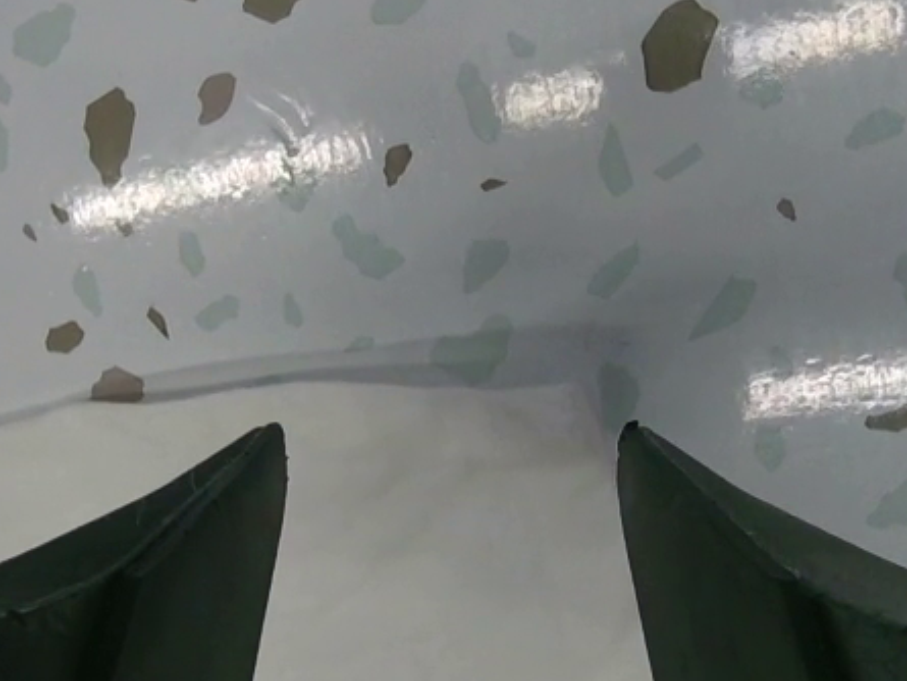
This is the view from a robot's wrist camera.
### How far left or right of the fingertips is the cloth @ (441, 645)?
0.3 centimeters left

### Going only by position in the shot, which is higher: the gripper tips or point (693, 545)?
the gripper tips

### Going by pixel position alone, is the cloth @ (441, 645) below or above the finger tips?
below

